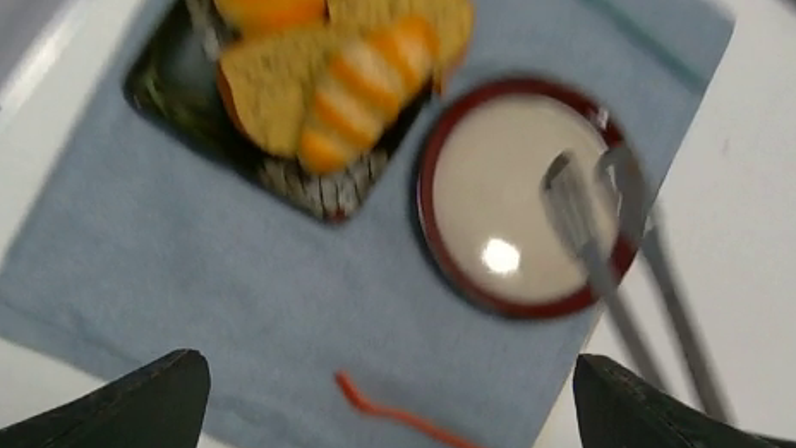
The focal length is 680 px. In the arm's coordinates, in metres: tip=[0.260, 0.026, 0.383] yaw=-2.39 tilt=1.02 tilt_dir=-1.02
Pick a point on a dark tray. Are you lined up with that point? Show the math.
Dark tray: at (172, 91)
Spot straight below the gripper: (259, 361)
Gap right in the image ~ -0.067 m
Gap up in the image ~ 0.193 m
Image right, in the arm's axes = (cos(yaw), sin(yaw)) = (cos(-2.39), sin(-2.39)) = (-0.731, -0.683)
Image up, in the arm's axes = (-sin(yaw), cos(yaw)) = (0.683, -0.731)
Move = gap right * image right + gap up * image up = -0.067 * (-0.731, -0.683) + 0.193 * (0.683, -0.731) = (0.181, -0.095) m
Target = tip + move = (0.260, 0.026) + (0.181, -0.095) = (0.441, -0.069) m
Length of the move = sqrt(0.181**2 + (-0.095)**2) = 0.204 m
Lined up (within 0.02 m)? 0.204 >= 0.02, so no
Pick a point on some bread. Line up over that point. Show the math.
Bread: at (271, 71)
Spot straight below the gripper: (259, 361)
Gap right in the image ~ 0.000 m
Gap up in the image ~ 0.200 m
Image right, in the arm's axes = (cos(yaw), sin(yaw)) = (cos(-2.39), sin(-2.39)) = (-0.731, -0.683)
Image up, in the arm's axes = (-sin(yaw), cos(yaw)) = (0.683, -0.731)
Move = gap right * image right + gap up * image up = 0.000 * (-0.731, -0.683) + 0.200 * (0.683, -0.731) = (0.137, -0.146) m
Target = tip + move = (0.260, 0.026) + (0.137, -0.146) = (0.397, -0.120) m
Length of the move = sqrt(0.137**2 + (-0.146)**2) = 0.200 m
Already lined up (within 0.02 m)? 0.200 >= 0.02, so no
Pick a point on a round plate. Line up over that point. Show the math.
Round plate: at (491, 146)
Spot straight below the gripper: (259, 361)
Gap right in the image ~ 0.182 m
Gap up in the image ~ 0.175 m
Image right, in the arm's axes = (cos(yaw), sin(yaw)) = (cos(-2.39), sin(-2.39)) = (-0.731, -0.683)
Image up, in the arm's axes = (-sin(yaw), cos(yaw)) = (0.683, -0.731)
Move = gap right * image right + gap up * image up = 0.182 * (-0.731, -0.683) + 0.175 * (0.683, -0.731) = (-0.014, -0.252) m
Target = tip + move = (0.260, 0.026) + (-0.014, -0.252) = (0.246, -0.226) m
Length of the move = sqrt((-0.014)**2 + (-0.252)**2) = 0.252 m
Already lined up (within 0.02 m)? 0.252 >= 0.02, so no
